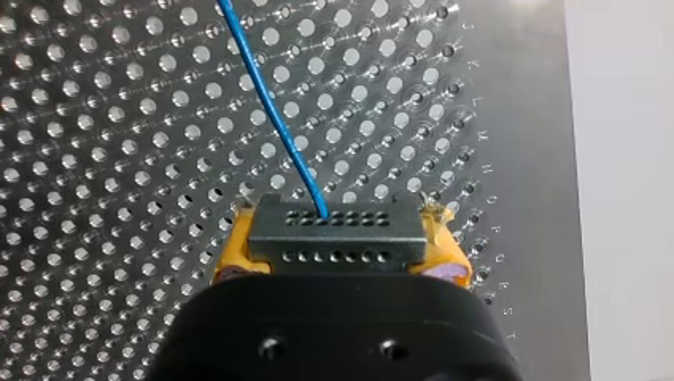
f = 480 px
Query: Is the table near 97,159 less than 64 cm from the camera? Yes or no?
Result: Yes.
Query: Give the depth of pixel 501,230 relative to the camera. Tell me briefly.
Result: I'd say 32.2 cm.
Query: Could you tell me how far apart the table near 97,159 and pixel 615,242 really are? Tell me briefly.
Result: Somewhere around 34.4 cm.
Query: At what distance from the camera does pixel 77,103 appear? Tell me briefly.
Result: The camera is 27.8 cm from pixel 77,103.
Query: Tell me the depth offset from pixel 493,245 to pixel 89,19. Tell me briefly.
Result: Around -5.7 cm, I think.
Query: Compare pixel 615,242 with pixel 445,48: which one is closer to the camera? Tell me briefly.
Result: Pixel 445,48, by the look of it.
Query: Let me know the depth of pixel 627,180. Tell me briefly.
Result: I'd estimate 31.8 cm.
